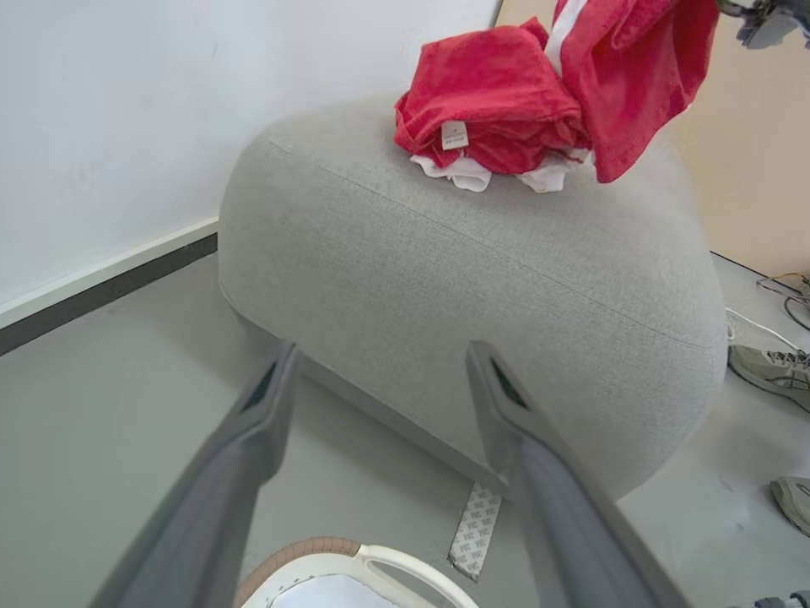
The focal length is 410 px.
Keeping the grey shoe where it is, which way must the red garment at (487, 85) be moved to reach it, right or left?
Right.
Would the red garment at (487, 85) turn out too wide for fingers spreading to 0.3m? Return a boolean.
False
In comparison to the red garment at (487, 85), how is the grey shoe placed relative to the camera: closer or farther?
Farther.
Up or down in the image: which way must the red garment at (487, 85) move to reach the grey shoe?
Down.
